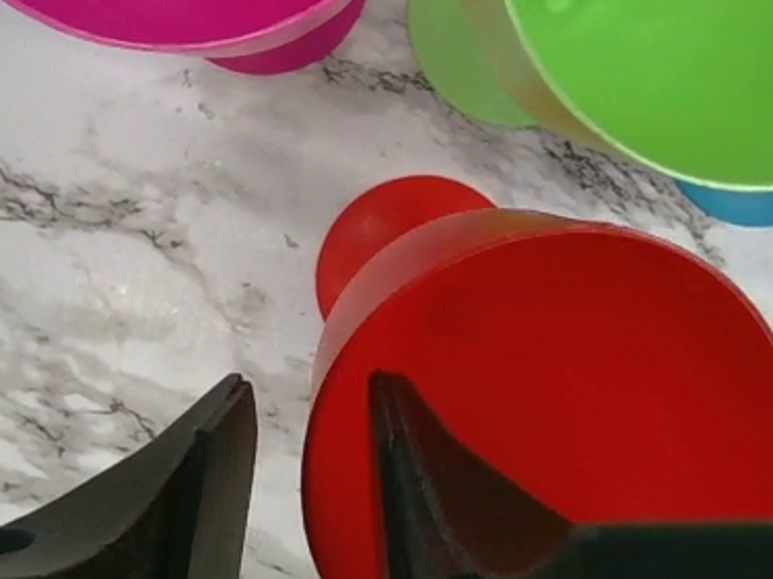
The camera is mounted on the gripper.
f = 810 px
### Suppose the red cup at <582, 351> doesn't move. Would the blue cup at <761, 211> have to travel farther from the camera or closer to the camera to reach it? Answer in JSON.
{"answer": "closer"}

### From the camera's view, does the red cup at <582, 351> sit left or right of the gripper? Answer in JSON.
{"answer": "right"}

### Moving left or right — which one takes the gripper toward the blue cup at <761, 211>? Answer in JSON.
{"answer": "right"}

